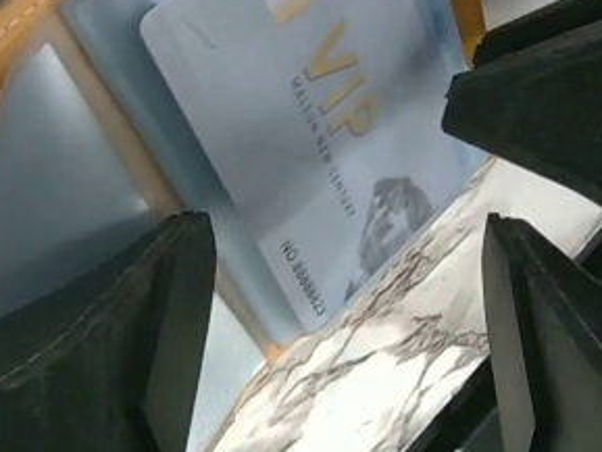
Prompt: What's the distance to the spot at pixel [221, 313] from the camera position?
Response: I'd say 0.177 meters.

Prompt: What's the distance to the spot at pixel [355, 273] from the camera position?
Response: I'd say 0.188 meters.

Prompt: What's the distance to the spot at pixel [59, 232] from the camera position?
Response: I'd say 0.139 meters.

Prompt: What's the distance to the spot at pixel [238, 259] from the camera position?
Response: I'd say 0.167 meters.

